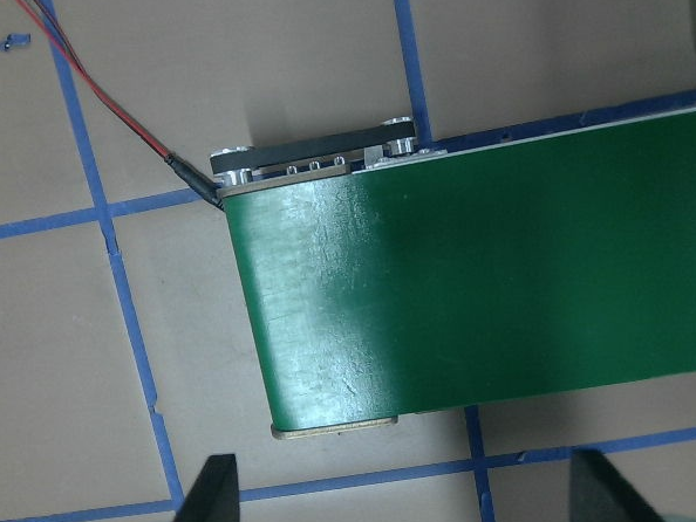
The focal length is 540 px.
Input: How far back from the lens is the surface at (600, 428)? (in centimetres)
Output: approximately 40 centimetres
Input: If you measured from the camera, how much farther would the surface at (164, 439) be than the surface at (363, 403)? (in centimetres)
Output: approximately 10 centimetres
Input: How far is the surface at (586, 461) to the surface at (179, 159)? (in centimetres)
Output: approximately 34 centimetres
